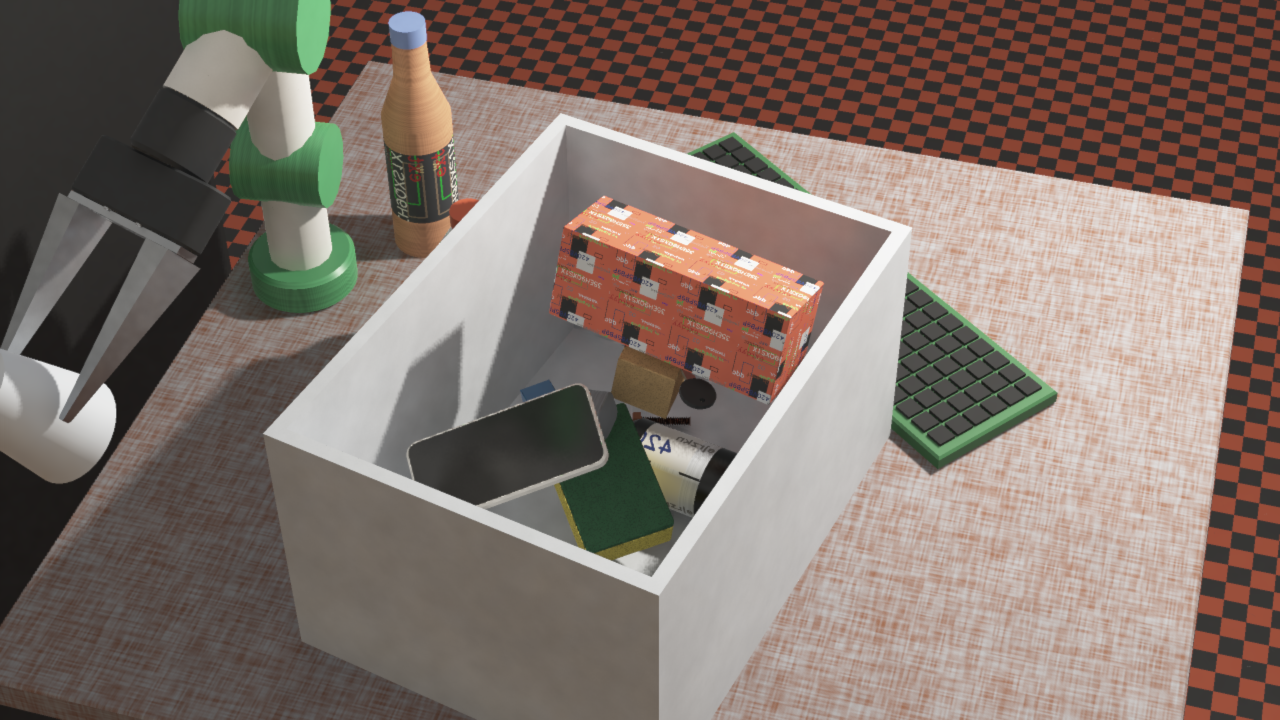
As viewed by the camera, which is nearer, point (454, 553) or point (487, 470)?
point (454, 553)

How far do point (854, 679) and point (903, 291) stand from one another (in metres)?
0.295

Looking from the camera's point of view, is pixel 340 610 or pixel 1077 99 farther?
pixel 1077 99

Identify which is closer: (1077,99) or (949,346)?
(949,346)

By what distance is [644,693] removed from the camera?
1.388 metres

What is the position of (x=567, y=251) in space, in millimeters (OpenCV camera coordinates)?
(-53, -79, 1539)

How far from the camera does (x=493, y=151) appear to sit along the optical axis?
1.991 m

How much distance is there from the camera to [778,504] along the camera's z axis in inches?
58.56

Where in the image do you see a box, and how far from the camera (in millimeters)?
(684, 298), 1510 millimeters

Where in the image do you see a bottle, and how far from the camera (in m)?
[417, 142], 1.792 m

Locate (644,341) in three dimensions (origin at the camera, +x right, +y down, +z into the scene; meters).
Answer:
(0.003, -0.013, 1.542)

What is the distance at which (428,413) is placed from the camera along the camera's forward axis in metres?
1.608

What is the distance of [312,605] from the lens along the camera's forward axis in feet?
5.010

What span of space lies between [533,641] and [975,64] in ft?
7.293

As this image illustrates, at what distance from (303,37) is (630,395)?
1.305 feet

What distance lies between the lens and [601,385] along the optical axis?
1.758m

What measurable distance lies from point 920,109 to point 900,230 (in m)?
1.835

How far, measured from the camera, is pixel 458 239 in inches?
61.41

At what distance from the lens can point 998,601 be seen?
5.219 ft
